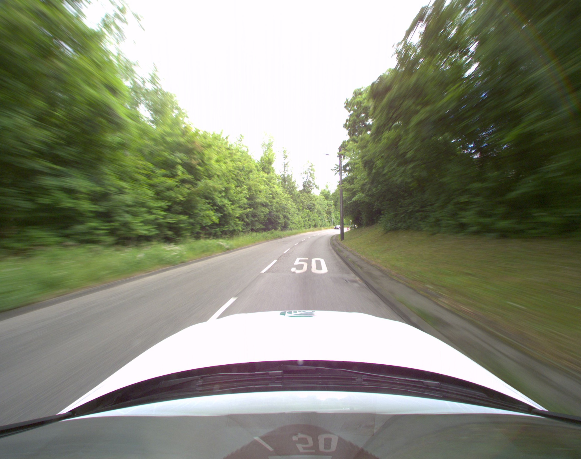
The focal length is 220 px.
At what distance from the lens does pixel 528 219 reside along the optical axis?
5.09 meters

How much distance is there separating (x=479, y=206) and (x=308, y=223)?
158 ft

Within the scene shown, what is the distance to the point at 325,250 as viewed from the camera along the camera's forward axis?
15571 millimetres

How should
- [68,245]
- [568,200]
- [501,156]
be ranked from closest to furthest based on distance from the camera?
[568,200] < [501,156] < [68,245]

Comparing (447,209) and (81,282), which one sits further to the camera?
(447,209)

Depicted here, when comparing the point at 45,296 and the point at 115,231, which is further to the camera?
the point at 115,231

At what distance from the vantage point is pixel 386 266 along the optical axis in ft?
24.7

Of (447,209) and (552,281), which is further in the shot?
(447,209)

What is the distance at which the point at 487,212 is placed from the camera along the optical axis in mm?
5874

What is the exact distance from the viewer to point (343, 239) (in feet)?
73.6

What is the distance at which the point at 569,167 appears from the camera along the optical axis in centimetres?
362

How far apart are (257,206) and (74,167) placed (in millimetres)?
16799

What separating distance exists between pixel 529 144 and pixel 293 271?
6756 millimetres

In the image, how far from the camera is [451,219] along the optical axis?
7.70 metres

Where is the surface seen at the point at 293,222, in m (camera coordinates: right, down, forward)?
(-0.13, -1.16, 45.70)

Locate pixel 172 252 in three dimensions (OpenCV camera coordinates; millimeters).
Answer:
(-4993, 967, 8860)

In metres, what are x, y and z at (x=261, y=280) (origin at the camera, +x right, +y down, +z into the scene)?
(-1.03, 1.59, 6.72)

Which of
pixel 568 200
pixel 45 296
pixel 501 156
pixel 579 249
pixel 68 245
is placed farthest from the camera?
pixel 68 245

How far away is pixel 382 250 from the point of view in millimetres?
10813

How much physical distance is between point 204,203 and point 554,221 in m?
13.4

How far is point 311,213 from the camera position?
56626 mm

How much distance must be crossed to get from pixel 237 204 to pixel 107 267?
11.9 m

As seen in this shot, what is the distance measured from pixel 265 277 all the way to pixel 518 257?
20.4 feet
